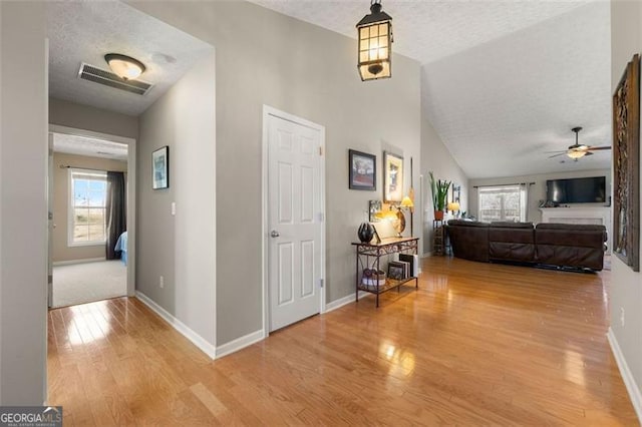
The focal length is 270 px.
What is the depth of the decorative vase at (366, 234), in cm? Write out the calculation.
Endpoints: (365, 222), (365, 243)
Physical span ~ 25.1 cm
Span in pixels = 243 - 222 = 21 px
Distance from the camera = focal length * physical span / span in pixels = 270 * 25.1 / 21 = 322.7 cm
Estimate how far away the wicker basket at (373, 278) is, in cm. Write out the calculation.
Endpoints: (361, 278), (385, 278)
Physical span ~ 29.7 cm
Span in pixels = 385 - 361 = 24 px
Distance from the camera = focal length * physical span / span in pixels = 270 * 29.7 / 24 = 334.1 cm
